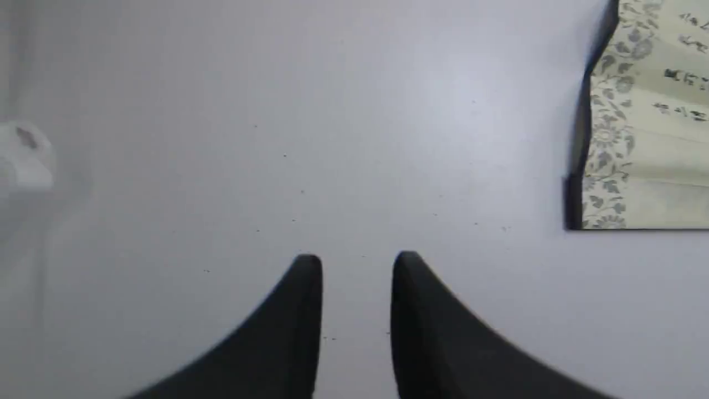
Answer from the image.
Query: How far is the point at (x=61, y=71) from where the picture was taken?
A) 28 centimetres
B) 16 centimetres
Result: A
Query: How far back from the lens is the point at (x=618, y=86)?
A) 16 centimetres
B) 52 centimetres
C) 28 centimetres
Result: C
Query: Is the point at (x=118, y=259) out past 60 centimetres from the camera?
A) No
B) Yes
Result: A
